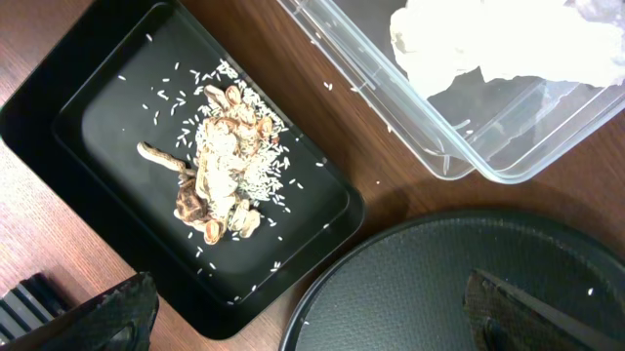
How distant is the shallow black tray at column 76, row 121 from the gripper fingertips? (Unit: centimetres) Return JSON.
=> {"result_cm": 30.7}
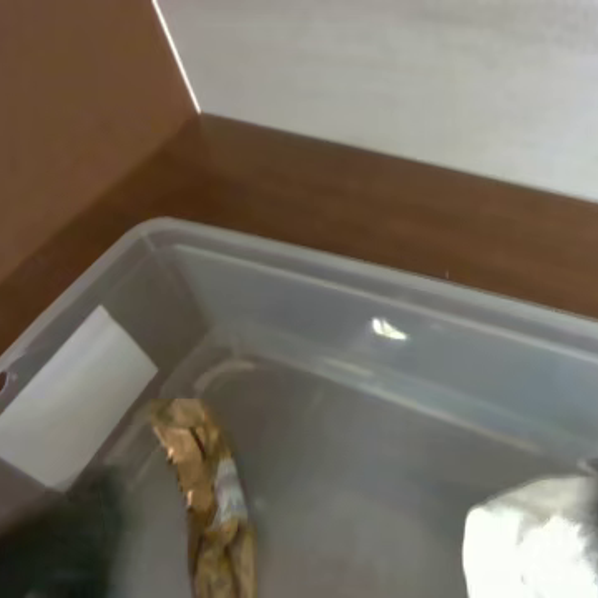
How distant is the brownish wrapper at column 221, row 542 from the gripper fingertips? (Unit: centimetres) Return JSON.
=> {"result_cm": 18.4}
